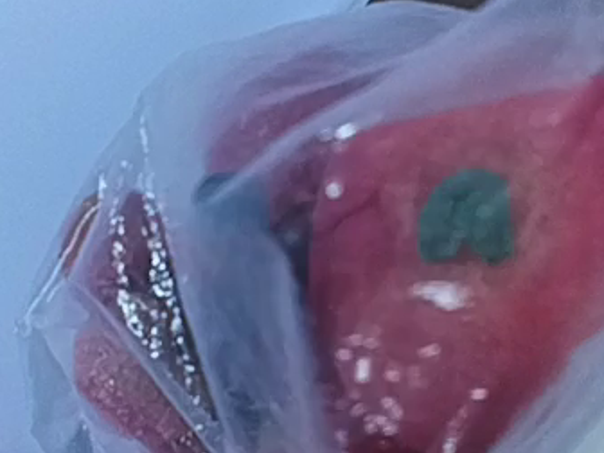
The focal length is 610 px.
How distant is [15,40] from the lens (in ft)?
0.868

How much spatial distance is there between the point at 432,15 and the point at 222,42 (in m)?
0.119

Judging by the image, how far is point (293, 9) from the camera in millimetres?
295

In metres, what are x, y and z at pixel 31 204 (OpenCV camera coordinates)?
(-0.160, -0.014, 0.337)

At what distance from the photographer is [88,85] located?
295 millimetres

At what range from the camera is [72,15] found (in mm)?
265

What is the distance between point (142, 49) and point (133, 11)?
2.2cm

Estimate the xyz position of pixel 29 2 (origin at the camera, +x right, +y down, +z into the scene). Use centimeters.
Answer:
(-12.8, -10.4, 25.4)

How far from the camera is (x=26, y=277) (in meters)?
0.376

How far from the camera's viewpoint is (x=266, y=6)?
29.0cm

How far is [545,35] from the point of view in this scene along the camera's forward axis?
17.4 cm

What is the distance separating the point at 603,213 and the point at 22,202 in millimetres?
310

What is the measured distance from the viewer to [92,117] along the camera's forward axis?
1.012 feet

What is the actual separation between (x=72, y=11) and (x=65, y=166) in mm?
94
